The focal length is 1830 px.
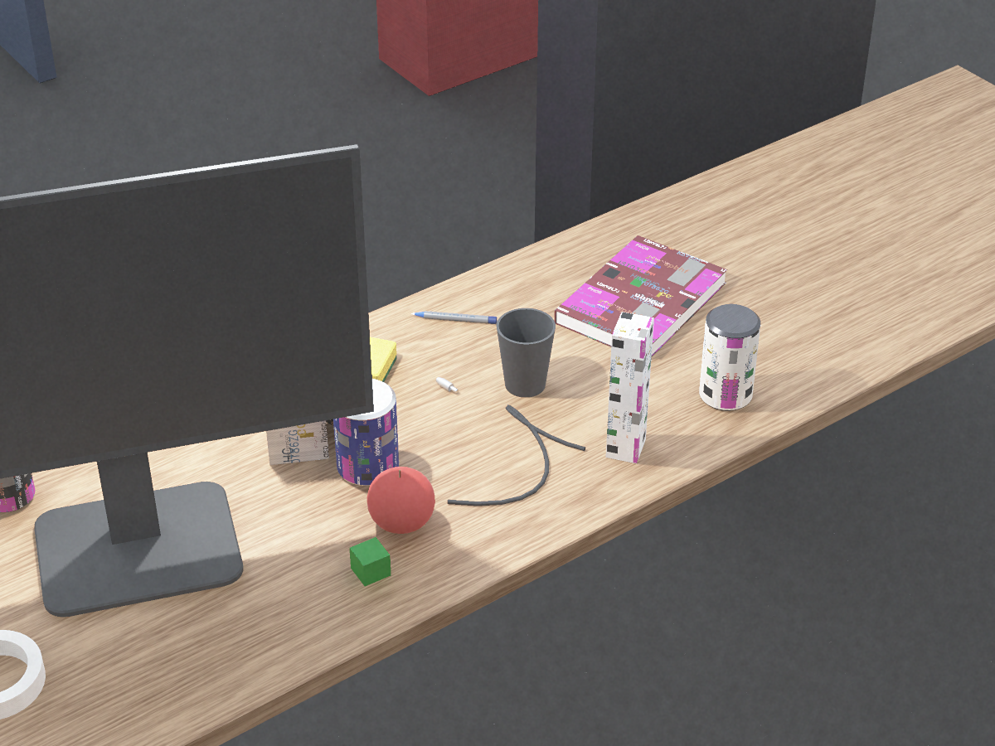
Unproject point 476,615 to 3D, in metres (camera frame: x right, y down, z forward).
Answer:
(-0.036, 0.416, 3.140)

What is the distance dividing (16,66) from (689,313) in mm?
2713

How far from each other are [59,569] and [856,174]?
1298mm

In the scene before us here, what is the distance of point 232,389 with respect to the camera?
1962mm

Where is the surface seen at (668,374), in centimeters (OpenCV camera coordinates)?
(21.7, 0.2, 231.7)

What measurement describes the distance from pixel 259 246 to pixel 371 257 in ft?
6.883

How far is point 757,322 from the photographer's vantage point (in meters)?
2.201

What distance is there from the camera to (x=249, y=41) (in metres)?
4.683

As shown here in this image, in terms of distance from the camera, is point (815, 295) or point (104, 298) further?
point (815, 295)

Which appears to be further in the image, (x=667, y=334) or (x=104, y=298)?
(x=667, y=334)

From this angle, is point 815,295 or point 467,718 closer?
point 815,295

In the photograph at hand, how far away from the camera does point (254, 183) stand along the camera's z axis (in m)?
1.811

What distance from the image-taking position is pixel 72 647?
6.428 feet

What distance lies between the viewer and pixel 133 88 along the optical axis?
4503 millimetres

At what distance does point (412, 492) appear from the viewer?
2.052 m

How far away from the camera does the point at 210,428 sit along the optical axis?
1988 mm

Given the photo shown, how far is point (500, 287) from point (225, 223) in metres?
0.688
